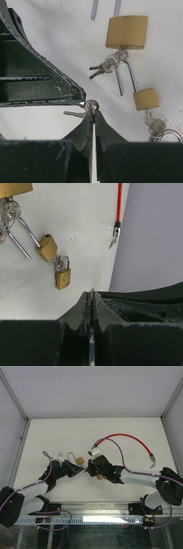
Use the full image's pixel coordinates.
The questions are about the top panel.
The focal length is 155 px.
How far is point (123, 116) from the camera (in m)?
0.229
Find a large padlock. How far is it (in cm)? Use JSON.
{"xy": [126, 31], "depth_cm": 22.1}
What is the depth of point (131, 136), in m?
0.223
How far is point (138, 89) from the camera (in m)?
0.225
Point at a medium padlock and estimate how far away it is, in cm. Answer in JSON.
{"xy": [145, 99], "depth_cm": 20.9}
